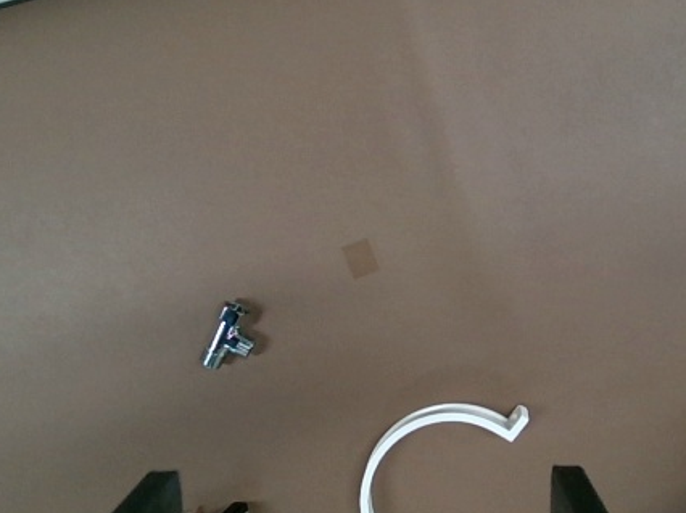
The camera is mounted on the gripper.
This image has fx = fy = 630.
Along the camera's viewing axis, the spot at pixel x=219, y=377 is 56.4 cm out.
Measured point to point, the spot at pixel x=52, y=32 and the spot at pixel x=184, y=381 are 32.2 cm apart.
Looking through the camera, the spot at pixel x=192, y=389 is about 56.8 cm away.
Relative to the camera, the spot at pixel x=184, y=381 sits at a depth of 56.8 cm.
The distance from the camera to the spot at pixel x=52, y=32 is 55.6 cm.
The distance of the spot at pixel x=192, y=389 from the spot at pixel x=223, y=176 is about 19.0 cm.
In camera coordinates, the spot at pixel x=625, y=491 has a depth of 52.8 cm.
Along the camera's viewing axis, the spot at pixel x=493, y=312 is 52.9 cm out.
